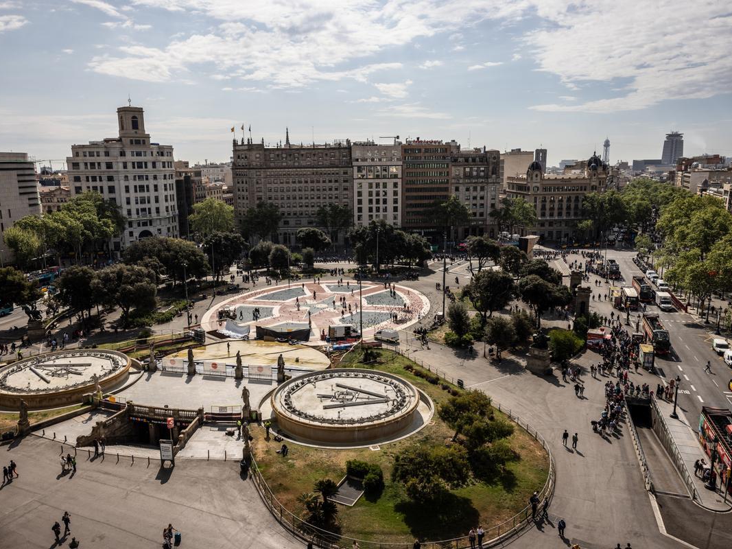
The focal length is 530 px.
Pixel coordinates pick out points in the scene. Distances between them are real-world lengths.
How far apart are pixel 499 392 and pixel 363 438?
16.8 metres

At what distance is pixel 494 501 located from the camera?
106 feet

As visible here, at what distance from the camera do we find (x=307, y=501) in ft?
97.3

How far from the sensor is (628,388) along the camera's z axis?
49351 millimetres

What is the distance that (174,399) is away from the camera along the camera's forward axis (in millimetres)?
44821

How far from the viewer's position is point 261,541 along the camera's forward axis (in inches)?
1117

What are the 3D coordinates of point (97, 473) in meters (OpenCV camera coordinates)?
(-17.52, 12.95, 34.04)

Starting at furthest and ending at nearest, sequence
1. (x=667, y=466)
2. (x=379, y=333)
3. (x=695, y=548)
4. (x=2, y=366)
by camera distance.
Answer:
(x=379, y=333) → (x=2, y=366) → (x=667, y=466) → (x=695, y=548)

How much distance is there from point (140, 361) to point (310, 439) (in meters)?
24.6

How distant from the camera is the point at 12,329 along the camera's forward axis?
65.6 metres

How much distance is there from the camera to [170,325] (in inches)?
2715

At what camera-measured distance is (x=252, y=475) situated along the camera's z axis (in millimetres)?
33812

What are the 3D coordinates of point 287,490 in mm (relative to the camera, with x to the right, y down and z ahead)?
(-4829, 13185, 32221)

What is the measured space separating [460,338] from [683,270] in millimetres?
37891

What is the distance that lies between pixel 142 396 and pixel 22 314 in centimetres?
3930

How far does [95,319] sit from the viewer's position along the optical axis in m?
70.0

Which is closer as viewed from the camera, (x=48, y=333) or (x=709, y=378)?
(x=709, y=378)

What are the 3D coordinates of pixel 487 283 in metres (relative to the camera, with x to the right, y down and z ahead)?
(15.02, 1.09, 66.12)

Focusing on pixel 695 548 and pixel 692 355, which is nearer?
pixel 695 548

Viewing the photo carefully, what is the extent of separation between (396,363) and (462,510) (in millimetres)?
24275

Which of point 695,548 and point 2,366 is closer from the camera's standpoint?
point 695,548

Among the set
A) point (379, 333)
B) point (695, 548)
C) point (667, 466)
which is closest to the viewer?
point (695, 548)

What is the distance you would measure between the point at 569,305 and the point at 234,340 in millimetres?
46428
